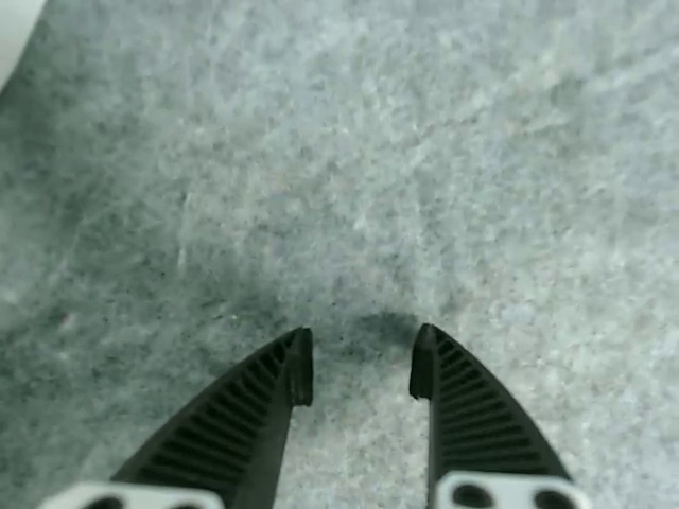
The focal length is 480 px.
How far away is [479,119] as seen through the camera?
4.73 inches

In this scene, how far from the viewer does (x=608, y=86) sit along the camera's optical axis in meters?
0.118

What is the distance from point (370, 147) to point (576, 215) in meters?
0.055

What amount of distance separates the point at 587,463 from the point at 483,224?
7.0cm

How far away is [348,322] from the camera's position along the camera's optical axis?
0.416ft

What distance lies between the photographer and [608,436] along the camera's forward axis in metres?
0.127

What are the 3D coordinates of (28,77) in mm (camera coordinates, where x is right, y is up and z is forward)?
(-85, 46, 125)

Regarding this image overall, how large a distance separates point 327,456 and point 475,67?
10.9 cm

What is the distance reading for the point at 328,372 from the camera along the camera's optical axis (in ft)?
0.422

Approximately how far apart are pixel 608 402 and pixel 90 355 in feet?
0.457

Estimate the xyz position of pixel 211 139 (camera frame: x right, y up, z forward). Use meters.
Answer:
(-0.036, 0.030, 0.124)

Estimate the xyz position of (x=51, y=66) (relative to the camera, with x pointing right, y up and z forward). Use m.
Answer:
(-0.078, 0.049, 0.124)

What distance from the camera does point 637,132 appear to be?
0.118m

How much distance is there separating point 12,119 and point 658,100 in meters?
0.165

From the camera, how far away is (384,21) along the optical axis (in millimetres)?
119

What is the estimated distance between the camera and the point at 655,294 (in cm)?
12.2

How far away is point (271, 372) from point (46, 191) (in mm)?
79

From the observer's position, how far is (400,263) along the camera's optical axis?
12.4cm
